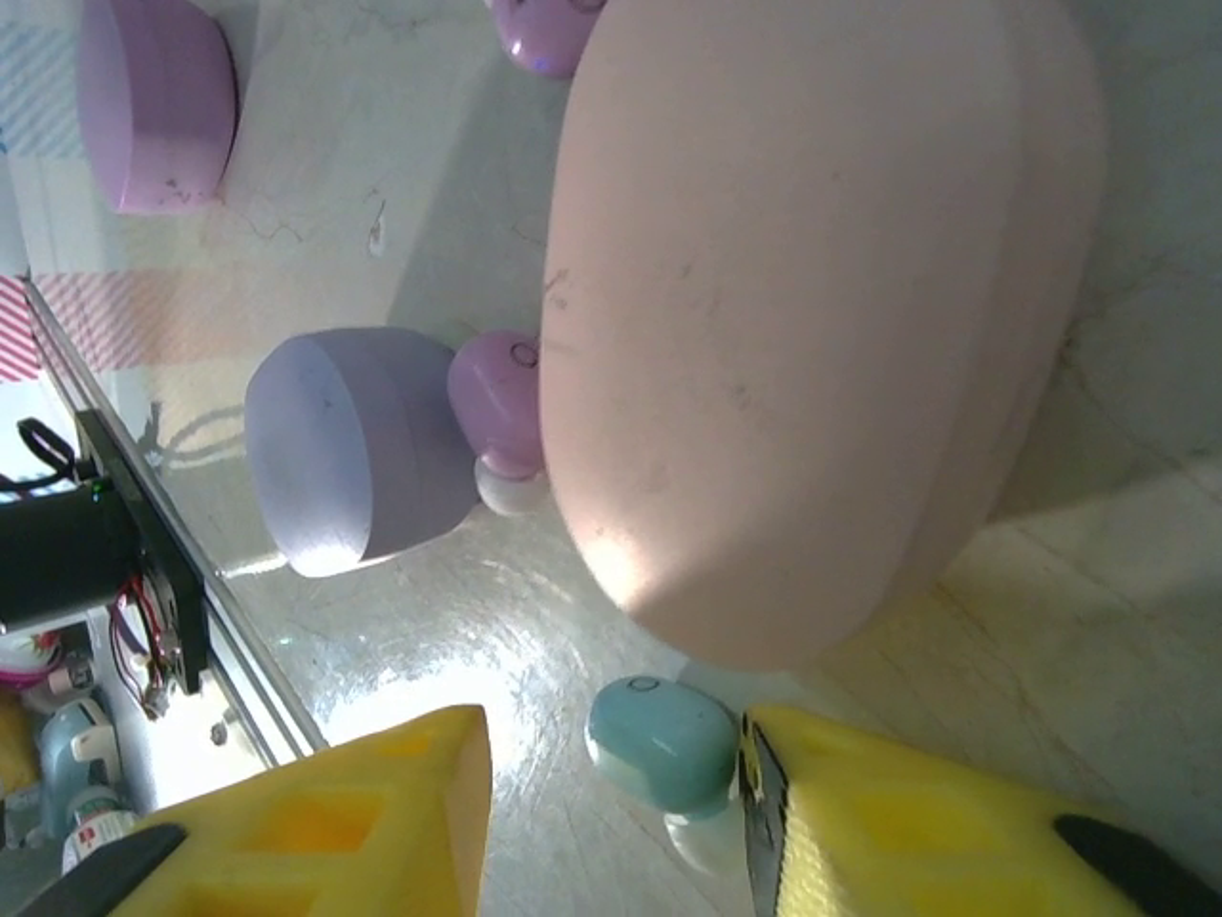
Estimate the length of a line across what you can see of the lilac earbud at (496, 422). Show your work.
Real size ≈ 2.7 cm
Opposite edges: (490, 333), (504, 514)
Apparent size = √((504 − 490)² + (514 − 333)²) = 182 px
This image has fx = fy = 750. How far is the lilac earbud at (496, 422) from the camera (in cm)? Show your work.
Distance = focal length × real size ÷ apparent size = 750 × 2.7 ÷ 182 = 11.1 cm
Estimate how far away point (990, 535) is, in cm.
6.9
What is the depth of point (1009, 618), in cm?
6.9
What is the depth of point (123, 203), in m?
0.189
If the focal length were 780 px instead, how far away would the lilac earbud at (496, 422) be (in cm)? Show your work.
Distance = focal length × real size ÷ apparent size = 780 × 2.7 ÷ 182 = 11.6 cm
